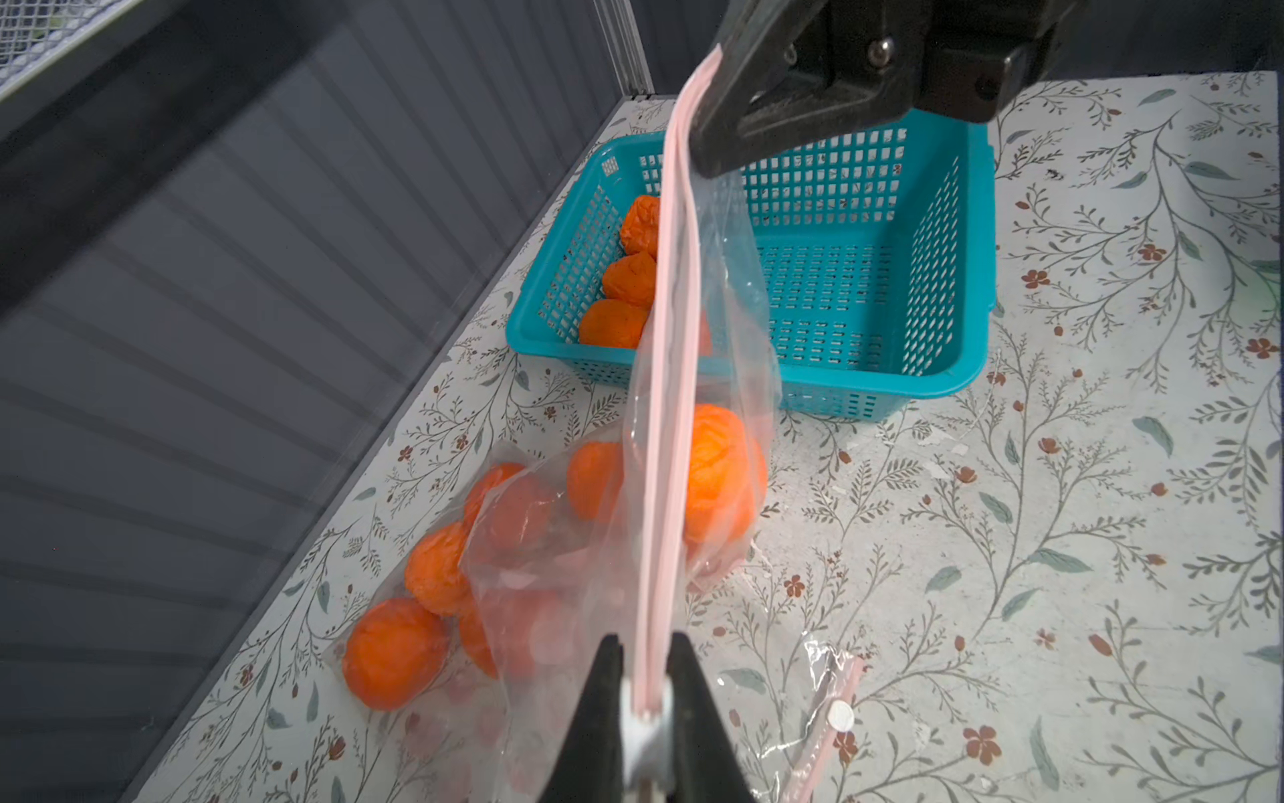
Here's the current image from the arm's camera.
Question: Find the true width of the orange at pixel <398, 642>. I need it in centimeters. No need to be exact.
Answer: about 7 centimeters

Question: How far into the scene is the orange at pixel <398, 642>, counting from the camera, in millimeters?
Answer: about 333 millimeters

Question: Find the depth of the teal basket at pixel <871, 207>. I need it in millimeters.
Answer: about 430 millimeters

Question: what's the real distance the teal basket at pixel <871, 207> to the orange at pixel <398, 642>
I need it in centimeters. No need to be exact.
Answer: about 53 centimeters

